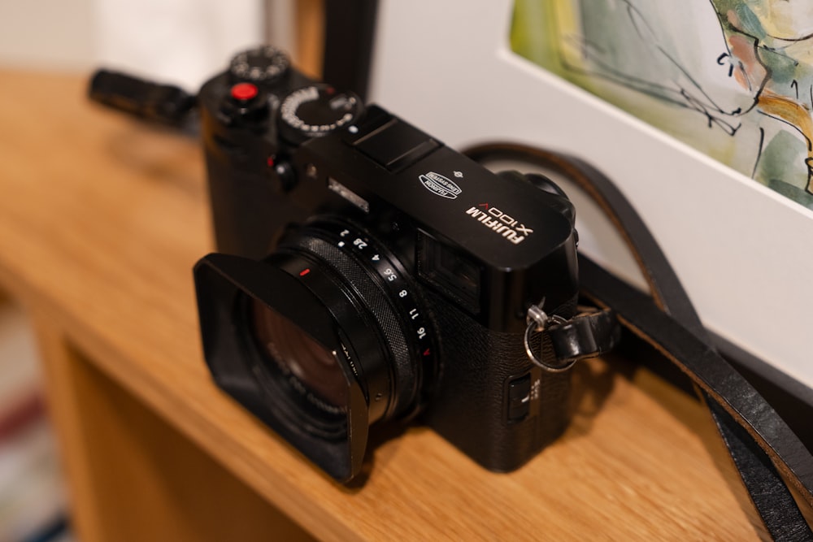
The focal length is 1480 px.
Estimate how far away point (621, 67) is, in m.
0.367
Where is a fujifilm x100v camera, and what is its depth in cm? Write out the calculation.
Pixel: (371, 271)
Endpoints: (97, 75), (549, 440)
Span in the image = sqrt((549 - 97)**2 + (440 - 75)**2) = 581 px
True span ~ 13.7 cm
Depth = focal length * true span / span in the image = 1480 * 13.7 / 581 = 34.9 cm
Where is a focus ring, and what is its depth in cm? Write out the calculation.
Pixel: (377, 314)
Endpoints: (312, 230), (415, 396)
Span in the image = sqrt((415 - 312)**2 + (396 - 230)**2) = 195 px
True span ~ 4.6 cm
Depth = focal length * true span / span in the image = 1480 * 4.6 / 195 = 34.9 cm
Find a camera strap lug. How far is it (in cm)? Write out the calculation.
Pixel: (569, 336)
Endpoints: (523, 342), (620, 329)
Span in the image = sqrt((620 - 523)**2 + (342 - 329)**2) = 98 px
True span ~ 2.2 cm
Depth = focal length * true span / span in the image = 1480 * 2.2 / 98 = 33.2 cm
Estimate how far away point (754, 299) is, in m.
0.364
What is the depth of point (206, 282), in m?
0.364
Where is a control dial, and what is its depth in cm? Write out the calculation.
Pixel: (317, 112)
Endpoints: (280, 122), (360, 101)
Span in the image = sqrt((360 - 280)**2 + (122 - 101)**2) = 83 px
True span ~ 2.1 cm
Depth = focal length * true span / span in the image = 1480 * 2.1 / 83 = 37.4 cm
